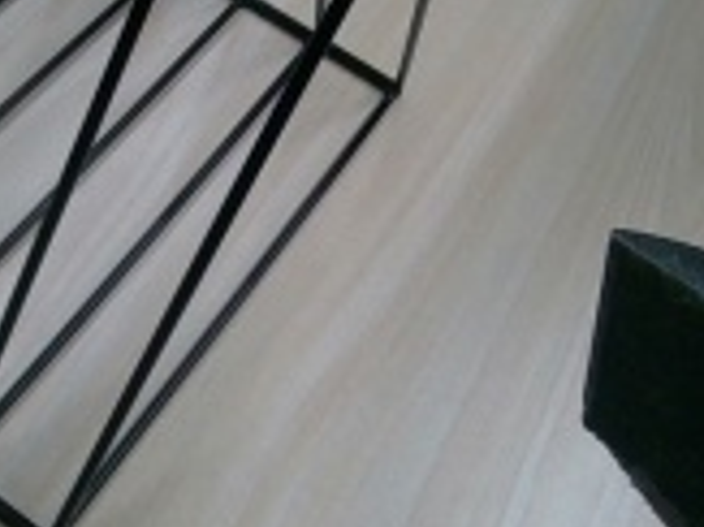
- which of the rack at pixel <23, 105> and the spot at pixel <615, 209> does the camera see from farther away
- The spot at pixel <615, 209>.
